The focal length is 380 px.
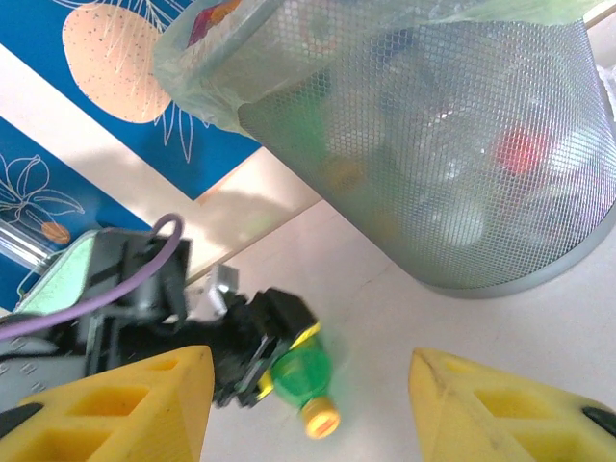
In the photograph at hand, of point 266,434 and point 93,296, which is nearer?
point 93,296

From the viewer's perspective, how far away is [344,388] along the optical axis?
0.362 meters

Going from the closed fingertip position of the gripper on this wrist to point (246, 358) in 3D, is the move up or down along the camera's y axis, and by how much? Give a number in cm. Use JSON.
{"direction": "down", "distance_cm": 7.4}

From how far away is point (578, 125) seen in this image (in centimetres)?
22.1

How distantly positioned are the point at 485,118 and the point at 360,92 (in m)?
0.069

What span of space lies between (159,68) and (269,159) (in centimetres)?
38.0

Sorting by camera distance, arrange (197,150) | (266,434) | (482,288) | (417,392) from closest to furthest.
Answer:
(417,392) < (482,288) < (266,434) < (197,150)

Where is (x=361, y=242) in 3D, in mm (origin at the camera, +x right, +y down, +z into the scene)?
(72, 14, 495)

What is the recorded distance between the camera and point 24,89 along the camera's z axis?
23.53 inches

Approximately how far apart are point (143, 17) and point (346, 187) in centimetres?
43.7

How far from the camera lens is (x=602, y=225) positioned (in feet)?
0.882

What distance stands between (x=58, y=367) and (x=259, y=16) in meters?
0.231

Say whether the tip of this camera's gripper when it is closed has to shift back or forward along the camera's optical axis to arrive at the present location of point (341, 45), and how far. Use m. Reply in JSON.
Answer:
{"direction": "forward", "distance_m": 0.083}

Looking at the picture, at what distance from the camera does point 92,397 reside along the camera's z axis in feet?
0.226

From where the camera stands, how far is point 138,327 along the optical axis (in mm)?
271

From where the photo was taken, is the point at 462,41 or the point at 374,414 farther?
the point at 374,414

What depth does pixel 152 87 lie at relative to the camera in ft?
1.892

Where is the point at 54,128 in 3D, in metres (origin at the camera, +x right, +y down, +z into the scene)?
(-0.430, -0.175, 0.639)

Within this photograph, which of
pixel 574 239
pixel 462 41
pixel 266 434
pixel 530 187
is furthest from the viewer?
pixel 266 434

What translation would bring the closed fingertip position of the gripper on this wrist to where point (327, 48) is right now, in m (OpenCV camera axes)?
(0.009, -0.120, 0.085)

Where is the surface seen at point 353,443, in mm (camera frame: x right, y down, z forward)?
(40, 180, 319)

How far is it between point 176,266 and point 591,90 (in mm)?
293

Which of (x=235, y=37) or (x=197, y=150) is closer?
(x=235, y=37)

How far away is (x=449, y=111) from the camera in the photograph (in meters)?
0.198

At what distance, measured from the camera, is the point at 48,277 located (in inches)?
26.07

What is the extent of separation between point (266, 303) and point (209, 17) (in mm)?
234

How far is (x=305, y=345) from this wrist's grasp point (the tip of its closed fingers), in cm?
26.0
